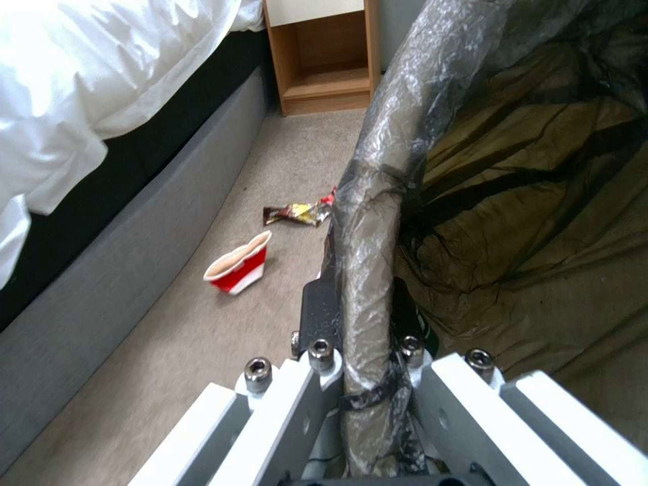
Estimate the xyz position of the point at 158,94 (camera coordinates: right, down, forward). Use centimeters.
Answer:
(-33.5, -24.0, 68.0)

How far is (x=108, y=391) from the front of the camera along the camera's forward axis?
60.6 cm

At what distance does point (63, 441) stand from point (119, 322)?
172 millimetres

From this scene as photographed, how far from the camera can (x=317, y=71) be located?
1350mm

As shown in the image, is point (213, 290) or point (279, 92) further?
point (279, 92)

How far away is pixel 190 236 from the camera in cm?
81.7

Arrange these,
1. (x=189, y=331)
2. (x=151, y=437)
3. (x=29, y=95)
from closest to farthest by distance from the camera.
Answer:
1. (x=29, y=95)
2. (x=151, y=437)
3. (x=189, y=331)

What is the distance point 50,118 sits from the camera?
1.478 ft

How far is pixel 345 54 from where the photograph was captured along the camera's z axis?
1.347 metres

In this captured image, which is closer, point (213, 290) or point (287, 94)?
point (213, 290)

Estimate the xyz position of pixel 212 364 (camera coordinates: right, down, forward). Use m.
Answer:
(-0.195, 0.158, 0.600)

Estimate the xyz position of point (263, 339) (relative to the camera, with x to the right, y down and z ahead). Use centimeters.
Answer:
(-10.5, 12.7, 61.4)

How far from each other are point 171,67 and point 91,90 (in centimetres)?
22.7

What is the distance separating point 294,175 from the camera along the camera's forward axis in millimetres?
974

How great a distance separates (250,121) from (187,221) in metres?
0.415

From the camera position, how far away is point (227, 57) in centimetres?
99.4

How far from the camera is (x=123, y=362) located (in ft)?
2.106

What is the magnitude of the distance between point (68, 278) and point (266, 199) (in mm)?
477

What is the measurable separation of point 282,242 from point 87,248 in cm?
38.3

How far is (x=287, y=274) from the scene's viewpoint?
2.323ft

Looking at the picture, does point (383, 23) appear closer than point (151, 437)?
No

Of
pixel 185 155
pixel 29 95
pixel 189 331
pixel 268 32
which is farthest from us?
pixel 268 32

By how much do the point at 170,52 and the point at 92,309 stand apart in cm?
42.0
